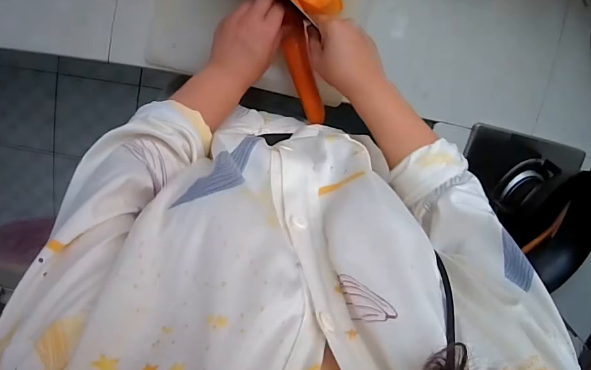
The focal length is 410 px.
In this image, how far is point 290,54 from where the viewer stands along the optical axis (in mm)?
507

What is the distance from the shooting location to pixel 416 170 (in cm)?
40.1

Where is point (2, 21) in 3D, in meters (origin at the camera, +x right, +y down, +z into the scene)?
(-0.431, -0.231, 0.447)

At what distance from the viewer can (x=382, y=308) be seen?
24.7 cm

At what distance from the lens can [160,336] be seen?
0.653 ft

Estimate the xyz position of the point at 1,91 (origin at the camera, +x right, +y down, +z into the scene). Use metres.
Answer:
(-1.005, -0.297, 1.098)

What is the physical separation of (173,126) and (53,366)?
229 mm

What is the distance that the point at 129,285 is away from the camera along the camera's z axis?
205 millimetres

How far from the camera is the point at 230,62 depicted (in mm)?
432

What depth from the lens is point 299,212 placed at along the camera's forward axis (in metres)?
0.331

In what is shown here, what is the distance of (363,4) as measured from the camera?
0.545 metres

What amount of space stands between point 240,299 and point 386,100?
0.977ft

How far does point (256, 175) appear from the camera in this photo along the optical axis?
351 mm

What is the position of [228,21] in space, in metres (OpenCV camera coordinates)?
(-0.077, -0.191, 0.444)
